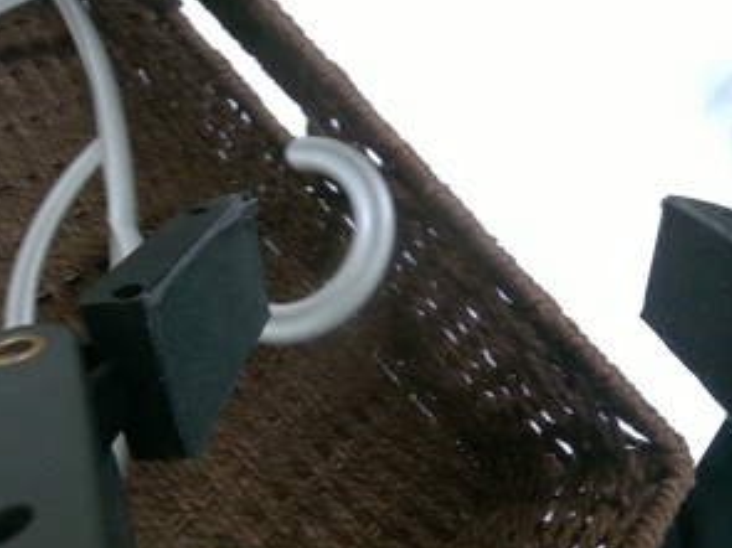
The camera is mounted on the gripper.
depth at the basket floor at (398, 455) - 0.23 metres
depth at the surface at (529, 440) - 0.19 metres
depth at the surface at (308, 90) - 0.17 metres
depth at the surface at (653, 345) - 0.29 metres
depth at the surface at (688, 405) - 0.28 metres
